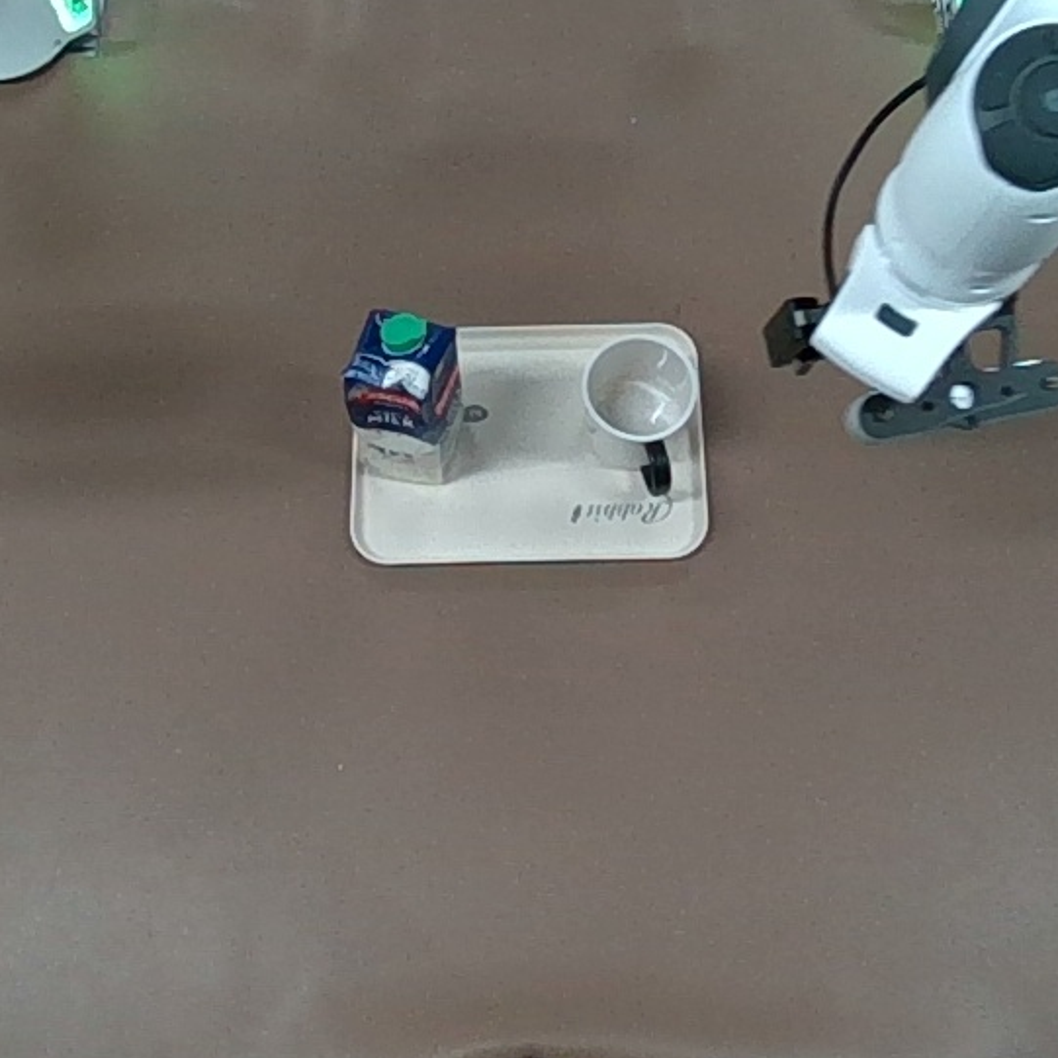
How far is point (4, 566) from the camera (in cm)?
111.3
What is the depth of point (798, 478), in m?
1.121
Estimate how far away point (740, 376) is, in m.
1.157
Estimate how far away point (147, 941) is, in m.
1.004
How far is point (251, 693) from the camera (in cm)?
106.7
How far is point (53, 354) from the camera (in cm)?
118.4
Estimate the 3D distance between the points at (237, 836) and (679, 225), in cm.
66.9
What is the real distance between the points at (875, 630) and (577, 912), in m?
0.333
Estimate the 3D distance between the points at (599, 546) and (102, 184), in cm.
59.5
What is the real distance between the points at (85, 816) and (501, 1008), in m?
0.364
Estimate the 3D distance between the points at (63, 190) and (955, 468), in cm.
86.8
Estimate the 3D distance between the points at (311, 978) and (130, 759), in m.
0.229
